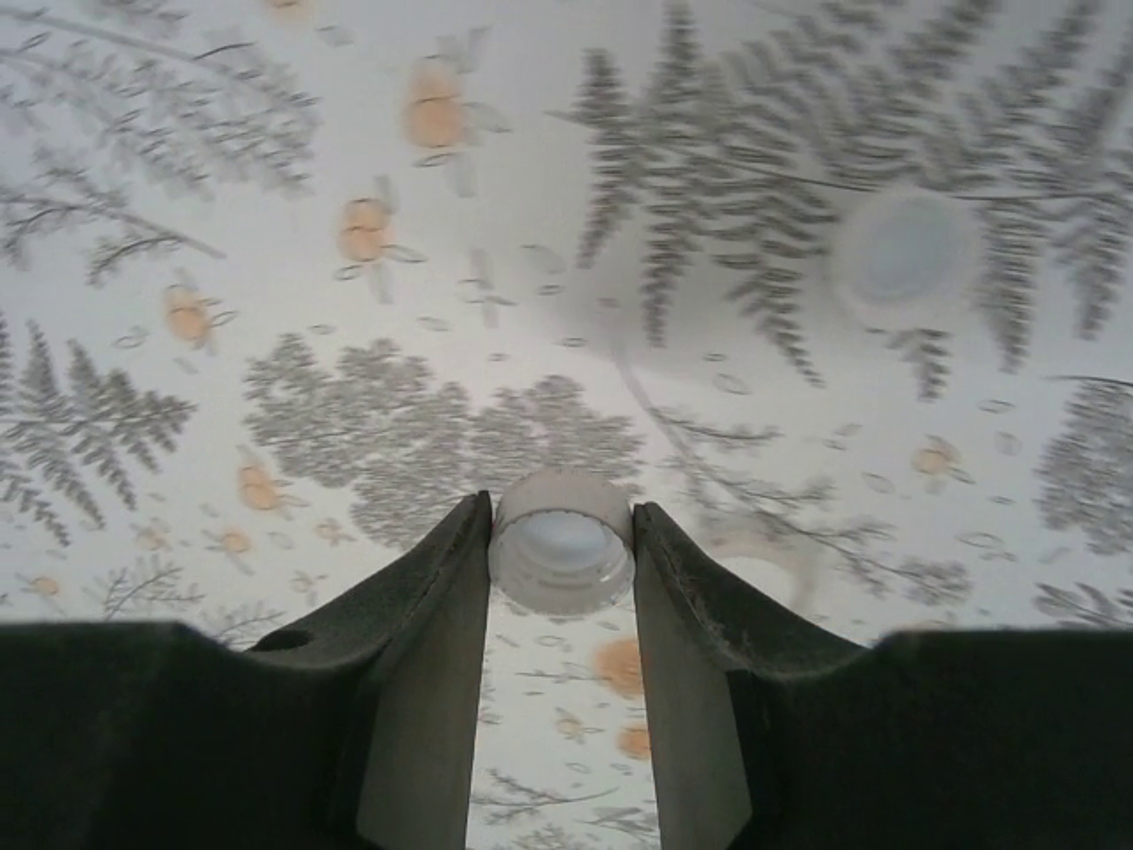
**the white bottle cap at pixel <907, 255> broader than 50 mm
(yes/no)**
No

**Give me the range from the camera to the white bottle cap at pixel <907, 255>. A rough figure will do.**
Roughly 0.16 m.

